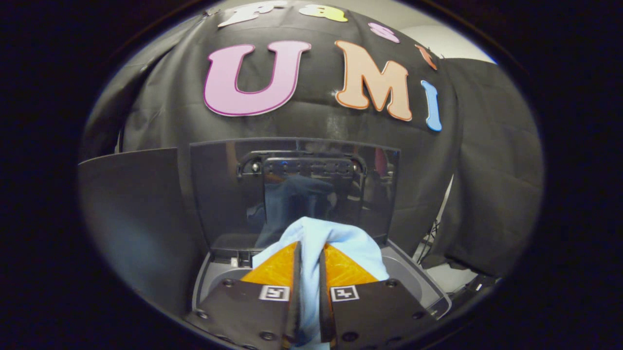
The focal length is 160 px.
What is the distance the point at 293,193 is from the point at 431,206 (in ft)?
2.416

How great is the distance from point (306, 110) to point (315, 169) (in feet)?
0.788

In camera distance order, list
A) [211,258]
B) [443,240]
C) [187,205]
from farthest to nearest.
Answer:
1. [443,240]
2. [187,205]
3. [211,258]

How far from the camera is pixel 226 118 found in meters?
0.337

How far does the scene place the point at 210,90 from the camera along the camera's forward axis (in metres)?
0.296

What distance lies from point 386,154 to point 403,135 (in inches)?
11.87

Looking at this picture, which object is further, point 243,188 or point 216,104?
point 216,104

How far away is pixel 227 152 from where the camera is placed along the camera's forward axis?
187mm

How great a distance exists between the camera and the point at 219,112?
0.325 m

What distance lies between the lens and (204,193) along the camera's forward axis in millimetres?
192

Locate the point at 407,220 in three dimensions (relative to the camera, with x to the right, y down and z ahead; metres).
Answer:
(0.393, 0.190, 0.581)

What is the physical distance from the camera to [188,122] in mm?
310

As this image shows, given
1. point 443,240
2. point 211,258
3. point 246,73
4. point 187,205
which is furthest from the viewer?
point 443,240

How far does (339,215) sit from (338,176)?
0.073 m

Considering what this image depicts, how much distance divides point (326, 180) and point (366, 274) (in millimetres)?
164

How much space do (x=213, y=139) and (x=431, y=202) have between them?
90.2cm

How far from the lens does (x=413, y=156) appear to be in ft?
1.634

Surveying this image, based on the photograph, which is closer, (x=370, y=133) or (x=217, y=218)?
(x=217, y=218)

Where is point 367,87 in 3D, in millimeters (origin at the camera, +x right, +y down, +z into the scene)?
(150, -309, 364)

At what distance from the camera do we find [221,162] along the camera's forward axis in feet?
0.618

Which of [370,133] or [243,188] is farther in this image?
[370,133]

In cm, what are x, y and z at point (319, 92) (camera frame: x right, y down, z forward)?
(1.1, -26.6, 35.4)

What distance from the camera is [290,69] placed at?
0.316 metres
